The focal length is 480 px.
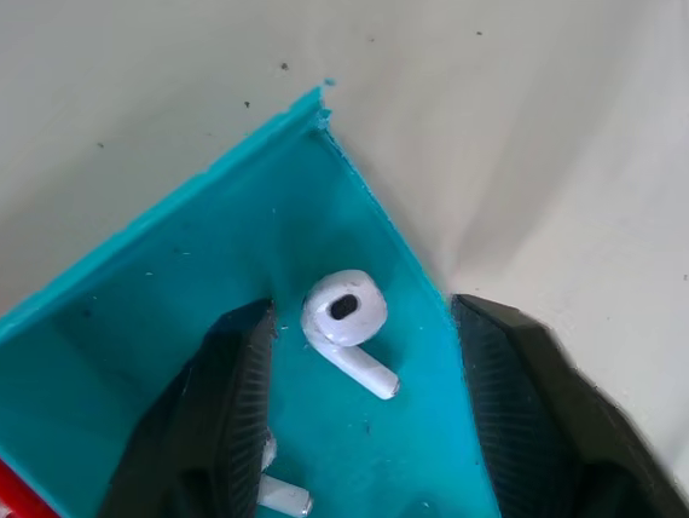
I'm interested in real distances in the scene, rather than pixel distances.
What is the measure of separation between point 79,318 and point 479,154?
0.099 m

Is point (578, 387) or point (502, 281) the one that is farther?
point (502, 281)

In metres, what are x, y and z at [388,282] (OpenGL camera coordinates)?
(0.011, -0.006, -0.115)

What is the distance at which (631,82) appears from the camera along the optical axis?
0.131m

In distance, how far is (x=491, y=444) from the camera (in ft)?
0.278

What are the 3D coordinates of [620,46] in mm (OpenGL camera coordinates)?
(74, 57, -128)

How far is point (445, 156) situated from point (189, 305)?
71 millimetres

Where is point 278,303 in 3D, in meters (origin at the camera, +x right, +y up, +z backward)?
(-0.015, -0.010, -0.108)

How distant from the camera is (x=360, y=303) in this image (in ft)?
0.327

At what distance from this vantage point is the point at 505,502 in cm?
7.8

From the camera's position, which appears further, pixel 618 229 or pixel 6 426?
pixel 618 229

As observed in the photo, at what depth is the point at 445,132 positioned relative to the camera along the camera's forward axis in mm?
119

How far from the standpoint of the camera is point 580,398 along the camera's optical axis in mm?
66

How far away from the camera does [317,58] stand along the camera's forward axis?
0.348 feet

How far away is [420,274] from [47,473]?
0.084 metres

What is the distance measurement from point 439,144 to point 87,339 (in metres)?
0.090

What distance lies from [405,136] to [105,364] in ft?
0.273

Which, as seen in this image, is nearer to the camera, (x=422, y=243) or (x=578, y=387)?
(x=578, y=387)

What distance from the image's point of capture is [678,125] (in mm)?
136

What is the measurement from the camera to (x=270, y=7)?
10.1cm
